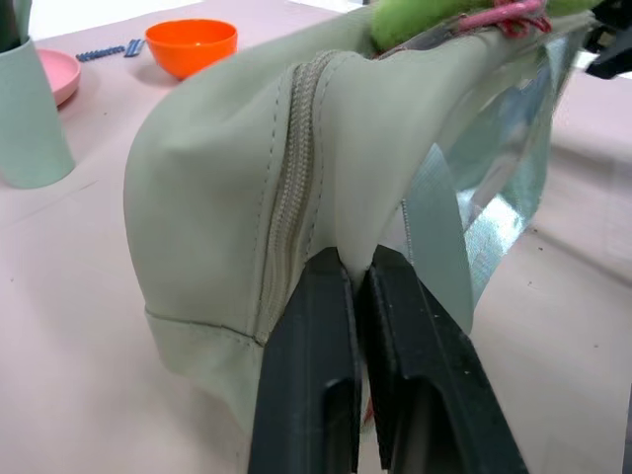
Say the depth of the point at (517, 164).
About 19.1cm.
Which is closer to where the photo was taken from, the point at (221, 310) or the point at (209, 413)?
The point at (221, 310).
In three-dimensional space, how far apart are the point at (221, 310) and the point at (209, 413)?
About 9.8cm.
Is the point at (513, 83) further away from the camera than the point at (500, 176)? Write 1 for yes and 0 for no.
0
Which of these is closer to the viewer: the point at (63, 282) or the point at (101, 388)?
The point at (101, 388).
